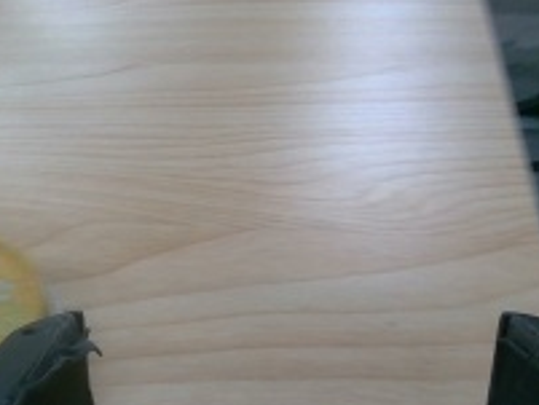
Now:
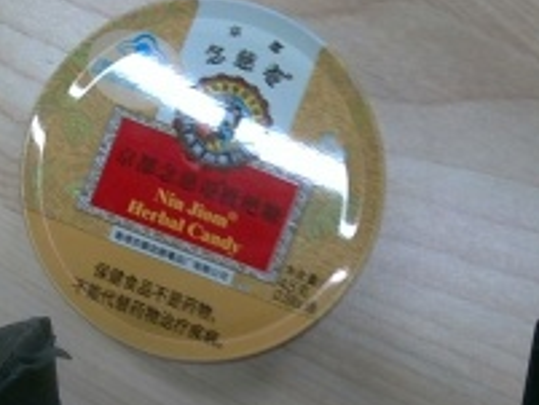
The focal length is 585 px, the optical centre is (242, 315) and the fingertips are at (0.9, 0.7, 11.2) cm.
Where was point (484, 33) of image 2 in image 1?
[140, 224]
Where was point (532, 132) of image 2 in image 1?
[193, 262]
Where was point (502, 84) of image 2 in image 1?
[161, 244]
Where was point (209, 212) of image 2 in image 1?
out of view
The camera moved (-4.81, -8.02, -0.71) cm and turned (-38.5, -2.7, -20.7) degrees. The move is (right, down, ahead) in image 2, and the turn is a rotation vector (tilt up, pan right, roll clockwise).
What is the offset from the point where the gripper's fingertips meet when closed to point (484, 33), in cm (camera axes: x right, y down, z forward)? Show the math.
Same point in image 1: (140, 224)
Lens distortion: small
Without the rotation = (140, 224) rotated by (38.5, 2.7, 20.7) degrees = (280, -354)
Parallax in y = -354 - 33 = -387 px
Pixels from centre = -354 - 315 = -669 px
Depth = (focal length * move down - pixels from centre * move ahead) / parallax = (585 * (-8.02) - (-669) * (-0.71)) / (-387) = (-4691.7 - 474.99) / (-387) = -5166.69 / (-387) = 13.4 cm
Right of the camera = (x - centre x) * depth / focal length = (484 - 242) * 13.4 / 585 = 5.5 cm
Down from the camera = (y - centre y) * depth / focal length = (33 - 315) * 13.4 / 585 = -6.5 cm
From the fingertips = (right, down, depth) - fingertips = (5.5, -6.5, 13.4) - (0.9, 0.7, 11.2) = (4.6, -7.2, 2.2) cm
Would closing now pinch that exact spot? no
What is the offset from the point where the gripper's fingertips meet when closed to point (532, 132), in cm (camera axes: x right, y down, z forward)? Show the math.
Same point in image 1: (193, 262)
Lens distortion: small
Without the rotation = (193, 262) rotated by (38.5, 2.7, 20.7) degrees = (330, -248)
Parallax in y = -248 - 132 = -380 px
Pixels from centre = -248 - 315 = -563 px
Depth = (focal length * move down - pixels from centre * move ahead) / parallax = (585 * (-8.02) - (-563) * (-0.71)) / (-380) = (-4691.7 - 399.73) / (-380) = -5091.43 / (-380) = 13.4 cm
Right of the camera = (x - centre x) * depth / focal length = (532 - 242) * 13.4 / 585 = 6.6 cm
Down from the camera = (y - centre y) * depth / focal length = (132 - 315) * 13.4 / 585 = -4.2 cm
From the fingertips = (right, down, depth) - fingertips = (6.6, -4.2, 13.4) - (0.9, 0.7, 11.2) = (5.7, -4.9, 2.2) cm
Would closing now pinch that exact spot? no
